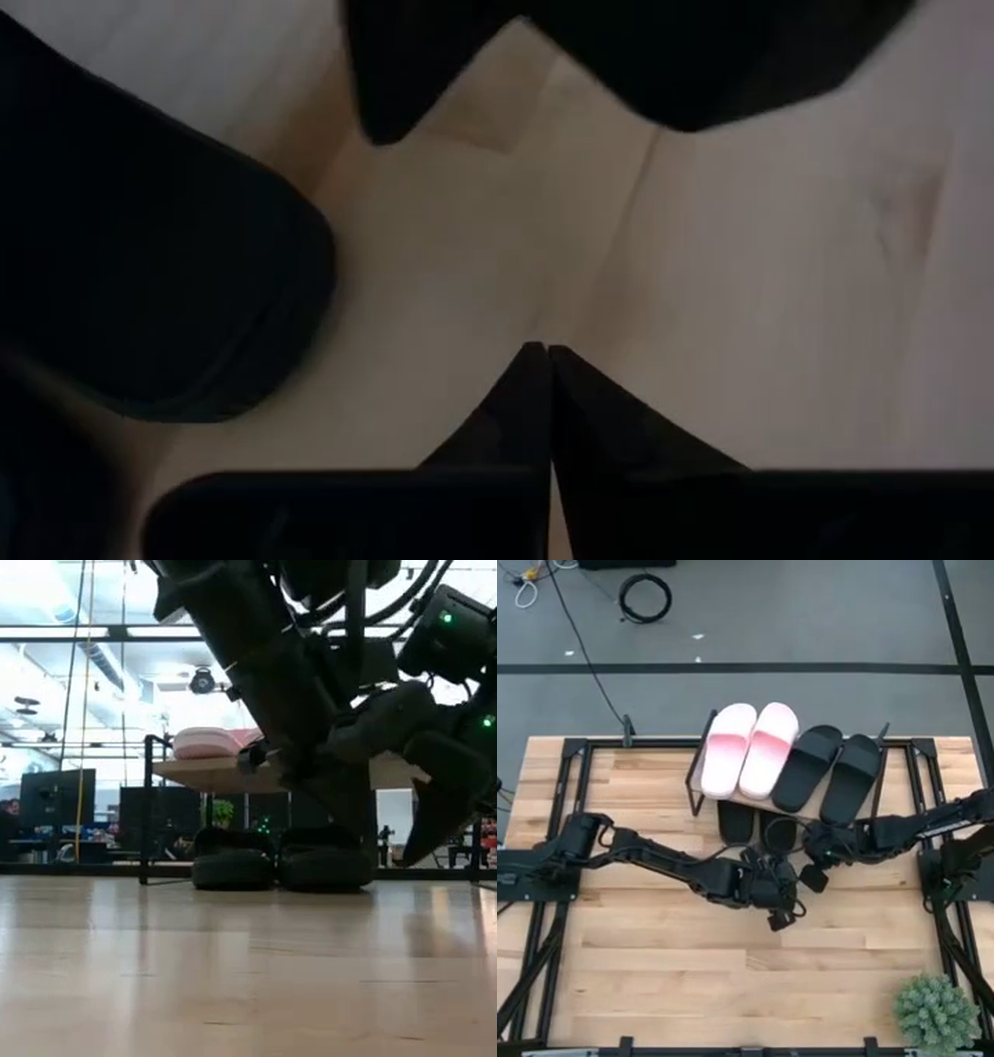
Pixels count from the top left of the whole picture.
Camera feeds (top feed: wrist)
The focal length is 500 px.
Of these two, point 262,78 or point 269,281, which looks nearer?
point 269,281

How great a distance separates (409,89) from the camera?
13.6 cm

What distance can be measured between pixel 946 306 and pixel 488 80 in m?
0.172

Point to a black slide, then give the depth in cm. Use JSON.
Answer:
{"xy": [155, 266], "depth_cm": 15.5}

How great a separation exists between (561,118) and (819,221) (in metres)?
0.096

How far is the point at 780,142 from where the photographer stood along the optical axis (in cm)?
17.4

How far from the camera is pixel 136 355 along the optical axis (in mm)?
146

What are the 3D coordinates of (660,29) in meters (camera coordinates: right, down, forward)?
(0.018, -0.029, 0.056)

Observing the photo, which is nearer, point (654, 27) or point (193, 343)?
point (654, 27)

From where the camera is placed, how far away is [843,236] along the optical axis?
0.526 feet

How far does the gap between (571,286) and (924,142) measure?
0.129 m

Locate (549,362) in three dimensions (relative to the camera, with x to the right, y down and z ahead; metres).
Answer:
(0.009, 0.015, 0.096)

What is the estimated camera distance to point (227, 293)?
14.6 centimetres

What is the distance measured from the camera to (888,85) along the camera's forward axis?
0.578 feet

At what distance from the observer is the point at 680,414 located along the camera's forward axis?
0.149 meters

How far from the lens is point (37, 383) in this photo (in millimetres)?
171

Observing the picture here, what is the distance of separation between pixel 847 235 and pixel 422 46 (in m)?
0.142

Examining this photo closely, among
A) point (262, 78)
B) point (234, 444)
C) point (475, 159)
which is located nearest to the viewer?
point (234, 444)
